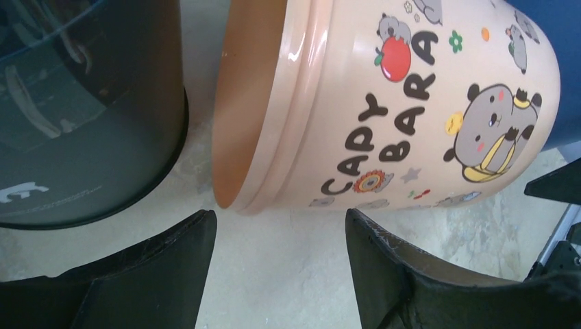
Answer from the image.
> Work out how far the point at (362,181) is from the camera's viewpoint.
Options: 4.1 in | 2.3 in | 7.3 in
7.3 in
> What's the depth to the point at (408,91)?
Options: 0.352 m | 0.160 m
0.160 m
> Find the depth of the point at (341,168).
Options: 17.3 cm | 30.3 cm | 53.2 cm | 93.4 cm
17.3 cm
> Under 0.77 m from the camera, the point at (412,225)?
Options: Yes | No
Yes
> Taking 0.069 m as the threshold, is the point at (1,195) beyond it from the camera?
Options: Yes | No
Yes
